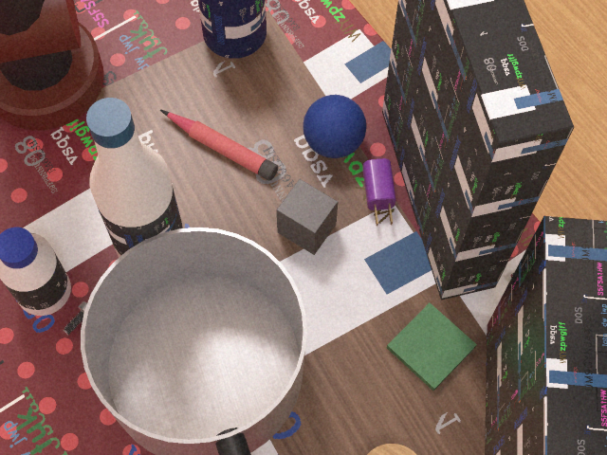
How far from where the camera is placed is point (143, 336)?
0.876 m

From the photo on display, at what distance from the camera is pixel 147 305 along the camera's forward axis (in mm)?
886

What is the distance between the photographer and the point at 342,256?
91.0cm

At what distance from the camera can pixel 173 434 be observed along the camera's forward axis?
33.15 inches

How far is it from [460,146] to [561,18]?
110.1 centimetres

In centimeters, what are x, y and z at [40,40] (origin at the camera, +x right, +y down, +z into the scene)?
(-21.6, -15.4, 85.6)

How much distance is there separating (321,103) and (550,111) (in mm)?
303

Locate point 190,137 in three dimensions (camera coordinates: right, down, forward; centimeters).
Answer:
(-10.4, -8.2, 95.7)

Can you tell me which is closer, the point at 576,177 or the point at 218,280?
the point at 218,280

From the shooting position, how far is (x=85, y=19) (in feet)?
3.313

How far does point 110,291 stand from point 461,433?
1.002ft

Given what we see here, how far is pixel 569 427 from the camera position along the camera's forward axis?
0.622 m

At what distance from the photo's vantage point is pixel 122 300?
85.4 cm

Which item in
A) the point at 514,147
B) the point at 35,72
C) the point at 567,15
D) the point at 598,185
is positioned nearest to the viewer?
the point at 514,147

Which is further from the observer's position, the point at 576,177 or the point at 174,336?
the point at 576,177

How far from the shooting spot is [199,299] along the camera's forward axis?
88.9cm

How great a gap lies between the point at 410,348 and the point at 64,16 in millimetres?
393
